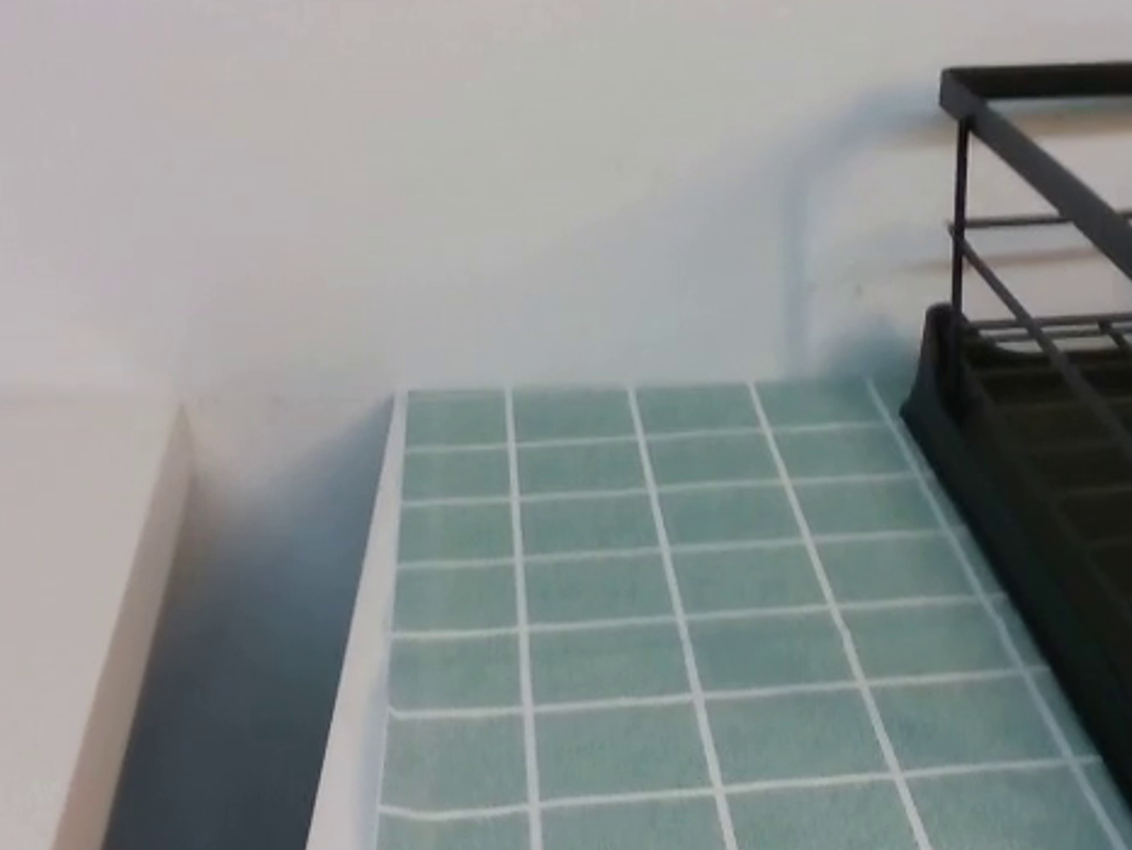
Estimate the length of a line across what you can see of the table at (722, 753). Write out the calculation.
Real size ≈ 21.2 cm
Endpoints: (328, 755), (1093, 753)
Apparent size = √((1093 - 328)² + (755 - 753)²) = 765 px
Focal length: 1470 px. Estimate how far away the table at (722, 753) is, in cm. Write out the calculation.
Distance from the camera = focal length × real size / apparent size = 1470 × 21.2 / 765 = 40.7 cm
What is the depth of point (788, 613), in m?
0.476
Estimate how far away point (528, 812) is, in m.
0.389
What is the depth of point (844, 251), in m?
0.605
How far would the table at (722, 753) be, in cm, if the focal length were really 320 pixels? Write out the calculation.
Distance from the camera = focal length × real size / apparent size = 320 × 21.2 / 765 = 8.9 cm
